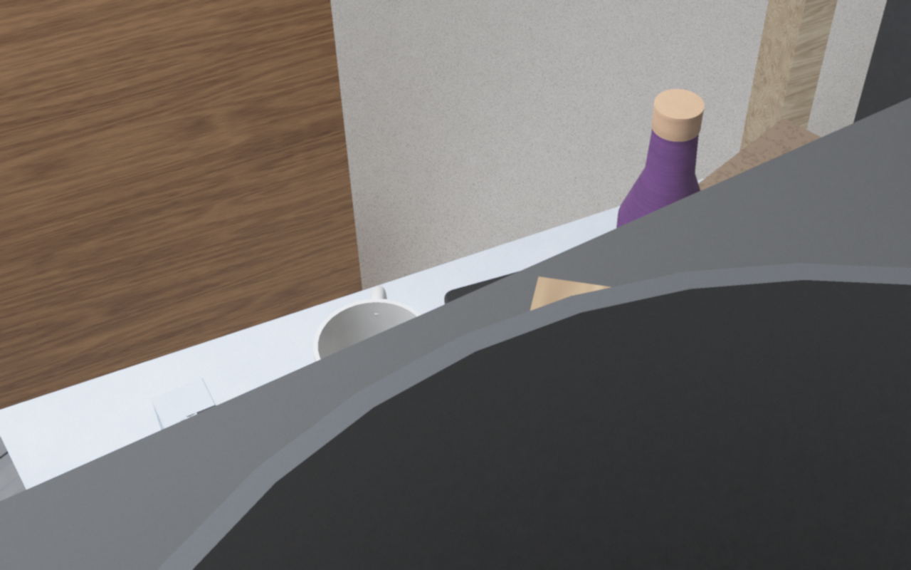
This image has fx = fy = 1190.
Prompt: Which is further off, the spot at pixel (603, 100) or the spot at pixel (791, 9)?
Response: the spot at pixel (603, 100)

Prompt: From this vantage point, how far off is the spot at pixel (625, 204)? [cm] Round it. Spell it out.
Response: seventy-eight centimetres

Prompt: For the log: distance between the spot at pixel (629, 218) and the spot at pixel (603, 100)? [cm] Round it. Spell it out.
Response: one hundred seventy-two centimetres

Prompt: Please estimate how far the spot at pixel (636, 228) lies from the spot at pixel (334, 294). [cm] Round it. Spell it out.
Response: one hundred forty-four centimetres

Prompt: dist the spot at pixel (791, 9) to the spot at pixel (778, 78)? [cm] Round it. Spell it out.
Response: twelve centimetres

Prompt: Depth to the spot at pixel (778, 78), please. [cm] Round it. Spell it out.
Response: one hundred eighty-seven centimetres

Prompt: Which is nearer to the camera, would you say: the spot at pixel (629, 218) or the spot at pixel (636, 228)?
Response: the spot at pixel (636, 228)

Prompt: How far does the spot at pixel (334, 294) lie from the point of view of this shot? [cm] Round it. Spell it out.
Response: one hundred seventy-one centimetres

